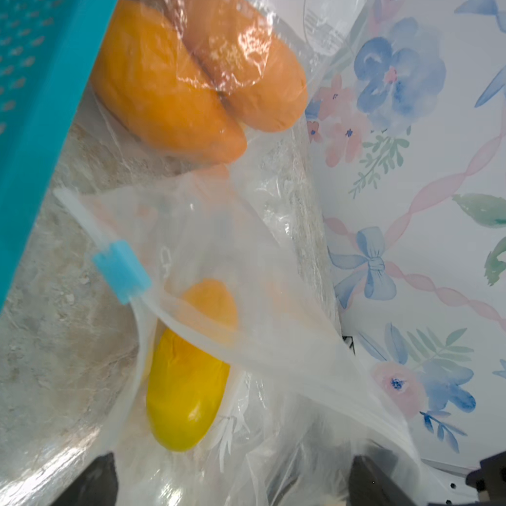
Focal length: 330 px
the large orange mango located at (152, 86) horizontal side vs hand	left
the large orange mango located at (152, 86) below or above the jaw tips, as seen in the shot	above
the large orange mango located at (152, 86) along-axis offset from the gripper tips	177mm
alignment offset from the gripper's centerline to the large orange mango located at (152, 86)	52mm to the left, 99mm up
